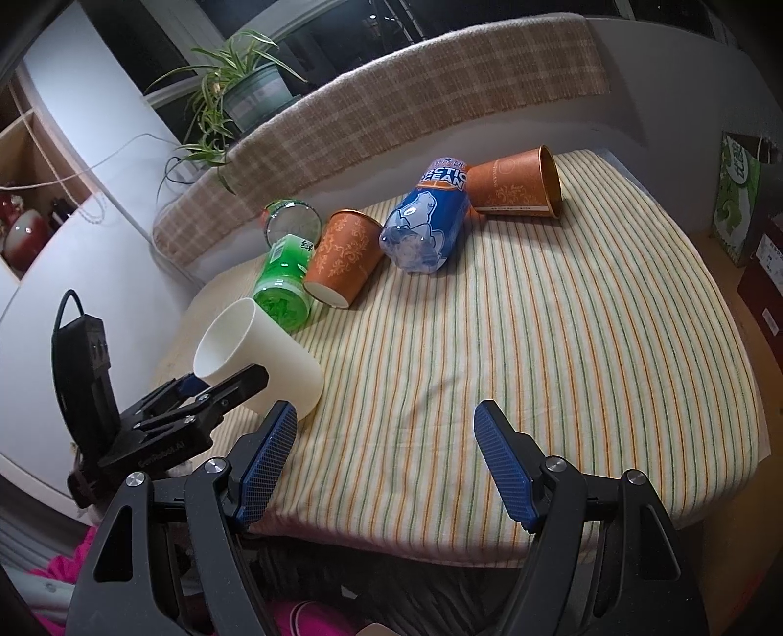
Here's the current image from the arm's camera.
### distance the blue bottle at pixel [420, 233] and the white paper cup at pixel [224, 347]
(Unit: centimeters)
19.1

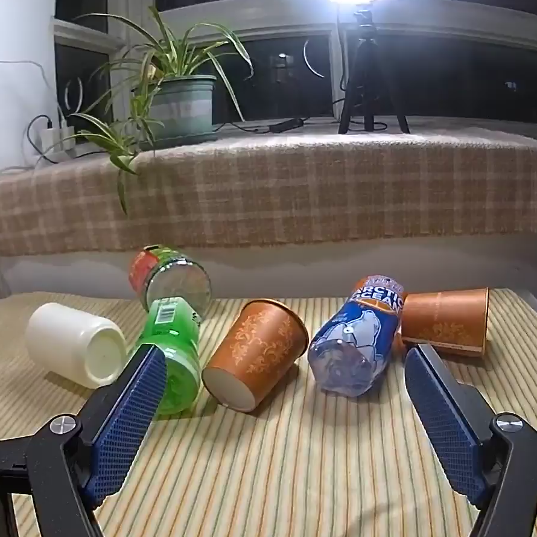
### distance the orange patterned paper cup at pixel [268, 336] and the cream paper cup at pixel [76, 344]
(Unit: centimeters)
17.5

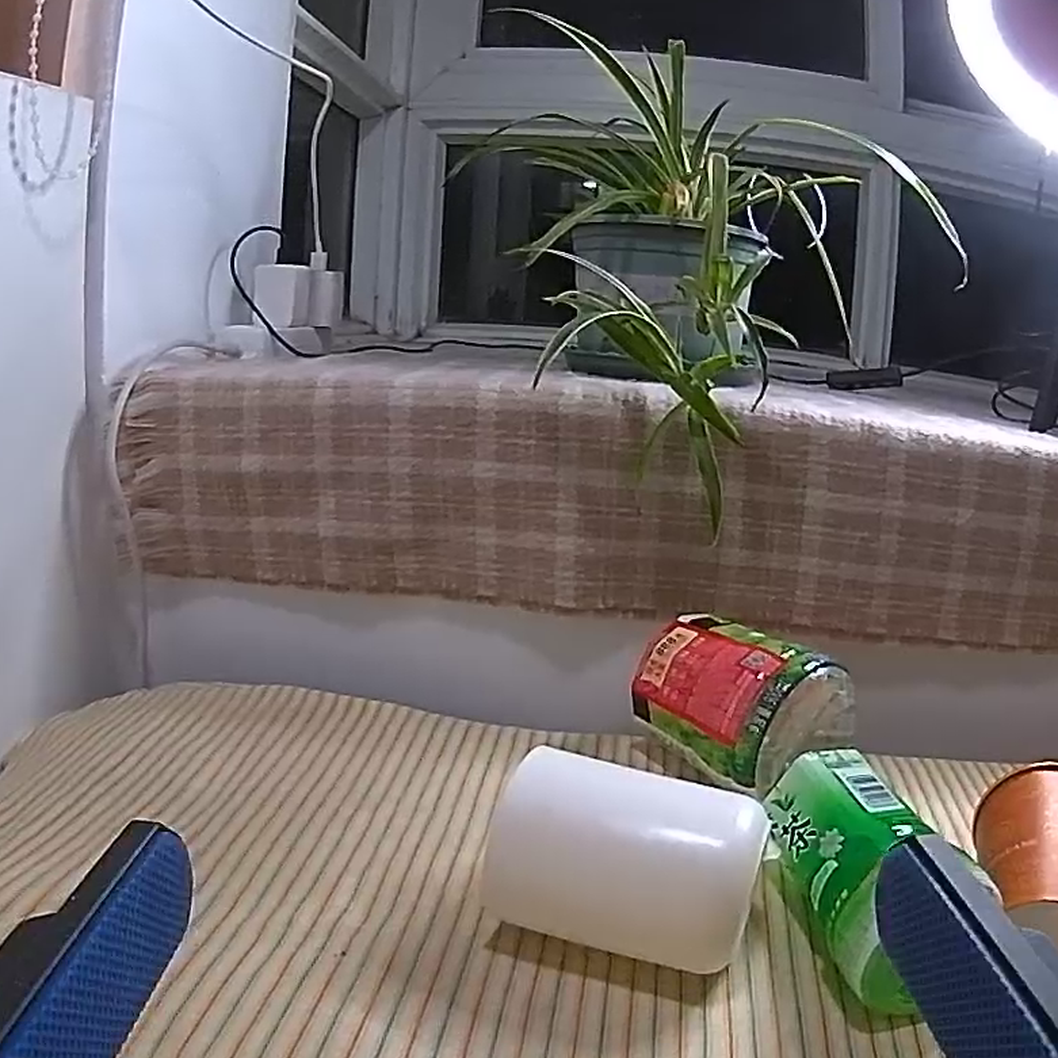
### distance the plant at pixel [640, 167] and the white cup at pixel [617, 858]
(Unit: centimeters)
50.1

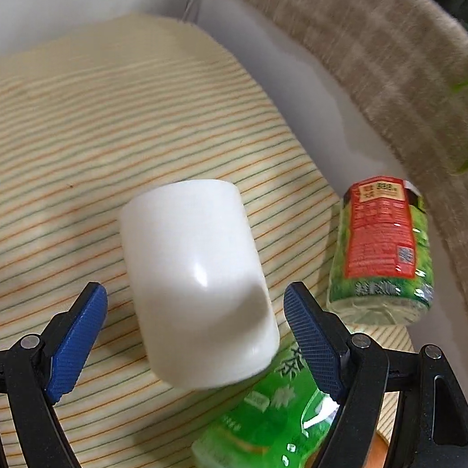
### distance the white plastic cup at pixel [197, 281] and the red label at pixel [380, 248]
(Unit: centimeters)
12.0

